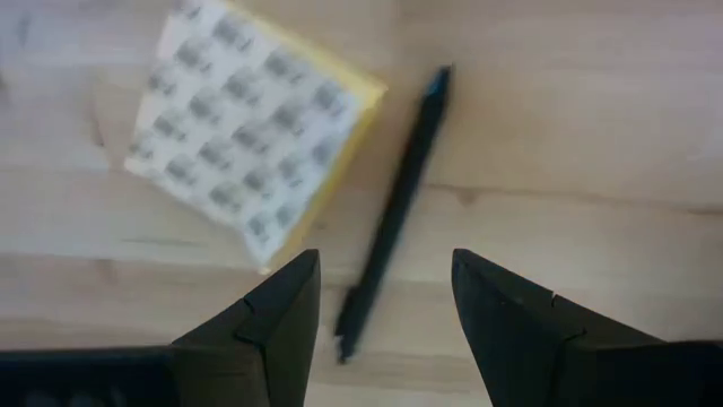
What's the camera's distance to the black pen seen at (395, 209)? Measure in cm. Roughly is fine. 15 cm
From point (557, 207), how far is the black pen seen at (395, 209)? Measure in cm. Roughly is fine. 6 cm
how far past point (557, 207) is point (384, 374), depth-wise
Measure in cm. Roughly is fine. 5 cm
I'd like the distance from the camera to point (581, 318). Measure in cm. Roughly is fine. 7 cm
